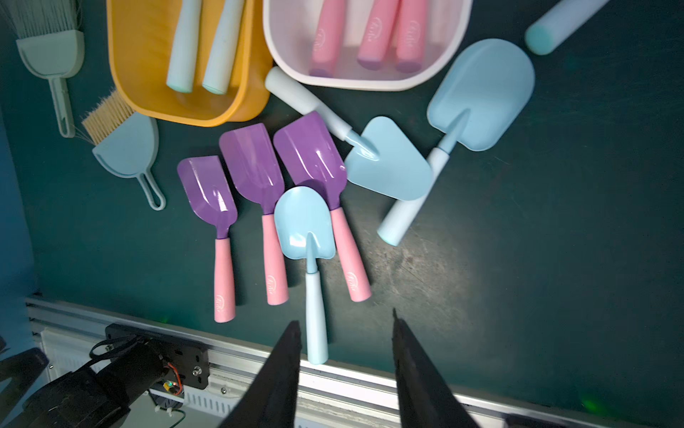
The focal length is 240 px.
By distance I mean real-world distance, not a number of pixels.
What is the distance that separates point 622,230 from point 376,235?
231mm

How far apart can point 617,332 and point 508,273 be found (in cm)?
11.2

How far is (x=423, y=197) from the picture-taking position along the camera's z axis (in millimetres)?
245

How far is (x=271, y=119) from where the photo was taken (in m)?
0.287

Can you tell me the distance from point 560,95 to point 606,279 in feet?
0.565

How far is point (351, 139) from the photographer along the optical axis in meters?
0.258

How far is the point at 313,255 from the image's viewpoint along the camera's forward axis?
0.293 m

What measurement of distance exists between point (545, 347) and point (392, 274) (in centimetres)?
17.3

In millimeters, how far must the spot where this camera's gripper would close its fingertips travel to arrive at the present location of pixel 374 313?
217

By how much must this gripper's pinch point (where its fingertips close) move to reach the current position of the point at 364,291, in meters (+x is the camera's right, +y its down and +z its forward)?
(0.025, 0.043, 0.176)

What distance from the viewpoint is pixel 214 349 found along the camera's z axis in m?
0.365

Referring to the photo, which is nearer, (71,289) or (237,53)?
(237,53)

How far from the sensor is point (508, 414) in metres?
0.274

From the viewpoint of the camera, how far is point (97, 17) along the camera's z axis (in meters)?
0.320

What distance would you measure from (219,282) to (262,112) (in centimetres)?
21.0

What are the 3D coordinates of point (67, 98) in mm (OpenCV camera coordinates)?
(-403, -141, 351)

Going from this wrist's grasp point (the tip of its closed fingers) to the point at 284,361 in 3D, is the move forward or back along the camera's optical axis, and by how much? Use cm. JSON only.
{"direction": "back", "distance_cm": 2.2}

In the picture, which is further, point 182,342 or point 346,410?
point 182,342

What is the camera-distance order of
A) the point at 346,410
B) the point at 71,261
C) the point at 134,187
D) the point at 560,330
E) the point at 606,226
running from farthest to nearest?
1. the point at 71,261
2. the point at 134,187
3. the point at 346,410
4. the point at 560,330
5. the point at 606,226

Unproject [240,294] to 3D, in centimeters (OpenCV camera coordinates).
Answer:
(-14.3, 12.1, 33.8)

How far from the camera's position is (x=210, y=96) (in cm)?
29.3

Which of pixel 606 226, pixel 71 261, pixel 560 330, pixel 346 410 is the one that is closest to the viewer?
pixel 606 226

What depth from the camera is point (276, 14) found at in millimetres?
215

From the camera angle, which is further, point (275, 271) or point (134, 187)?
point (134, 187)

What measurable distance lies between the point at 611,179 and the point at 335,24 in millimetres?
292

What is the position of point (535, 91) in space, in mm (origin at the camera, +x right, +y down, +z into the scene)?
(181, -97, 224)

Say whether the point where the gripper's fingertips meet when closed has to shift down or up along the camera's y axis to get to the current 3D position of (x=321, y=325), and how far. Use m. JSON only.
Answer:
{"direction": "down", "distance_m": 0.090}
